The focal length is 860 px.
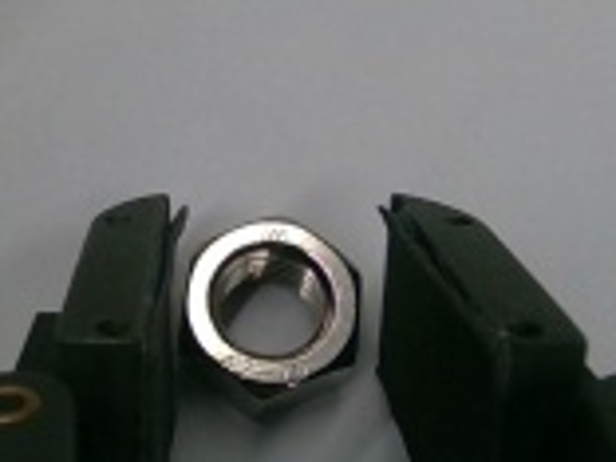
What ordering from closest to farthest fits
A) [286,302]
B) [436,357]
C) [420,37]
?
[436,357], [286,302], [420,37]

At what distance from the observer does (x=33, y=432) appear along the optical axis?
0.204ft

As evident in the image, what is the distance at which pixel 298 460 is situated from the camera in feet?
0.351

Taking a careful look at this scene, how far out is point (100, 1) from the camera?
130mm

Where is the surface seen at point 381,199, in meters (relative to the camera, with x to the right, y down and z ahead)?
(0.010, -0.004, 0.123)

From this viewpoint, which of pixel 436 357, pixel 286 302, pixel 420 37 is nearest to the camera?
pixel 436 357

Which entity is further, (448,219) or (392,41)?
(392,41)

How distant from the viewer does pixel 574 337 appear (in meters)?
0.073

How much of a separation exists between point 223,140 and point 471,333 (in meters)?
0.059

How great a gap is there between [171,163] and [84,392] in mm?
56

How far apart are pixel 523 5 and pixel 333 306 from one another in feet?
0.236

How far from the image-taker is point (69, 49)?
0.126 meters

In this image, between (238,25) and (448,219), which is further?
(238,25)

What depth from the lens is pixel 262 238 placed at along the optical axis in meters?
0.098

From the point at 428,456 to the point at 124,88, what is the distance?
2.74 inches

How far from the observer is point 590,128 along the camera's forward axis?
0.133 metres

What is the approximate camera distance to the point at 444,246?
8.6cm

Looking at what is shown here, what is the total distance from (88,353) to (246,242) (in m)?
0.031

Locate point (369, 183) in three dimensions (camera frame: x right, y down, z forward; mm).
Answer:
(8, -7, 124)

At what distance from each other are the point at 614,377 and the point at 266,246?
4.1 centimetres

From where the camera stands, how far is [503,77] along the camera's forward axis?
0.440 ft

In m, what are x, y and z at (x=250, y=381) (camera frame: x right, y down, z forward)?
(-0.007, 0.018, 0.101)

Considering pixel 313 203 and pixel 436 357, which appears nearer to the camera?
pixel 436 357
